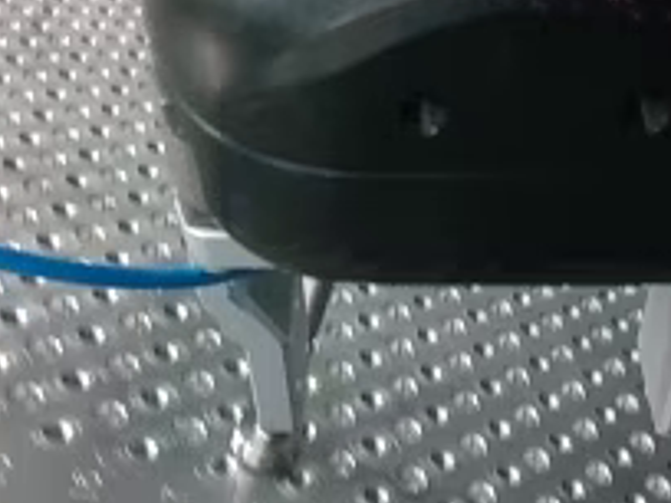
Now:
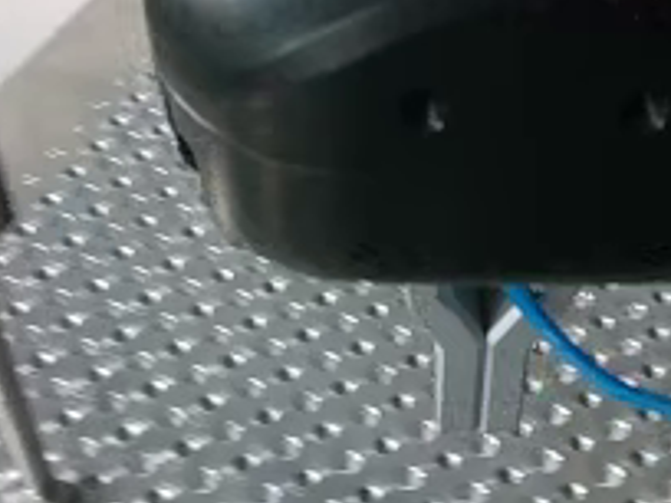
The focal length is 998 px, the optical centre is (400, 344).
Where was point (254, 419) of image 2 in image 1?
out of view
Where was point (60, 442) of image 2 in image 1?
out of view
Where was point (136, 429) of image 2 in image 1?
out of view
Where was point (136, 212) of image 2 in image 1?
out of view
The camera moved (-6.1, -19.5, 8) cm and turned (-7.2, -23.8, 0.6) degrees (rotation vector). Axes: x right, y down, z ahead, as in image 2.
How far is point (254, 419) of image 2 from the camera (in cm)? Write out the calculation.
Same point in image 1: out of view, so can't triangulate
Depth ≈ 32.5 cm
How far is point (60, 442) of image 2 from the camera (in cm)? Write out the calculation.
Same point in image 1: out of view, so can't triangulate
Depth ≈ 31.4 cm
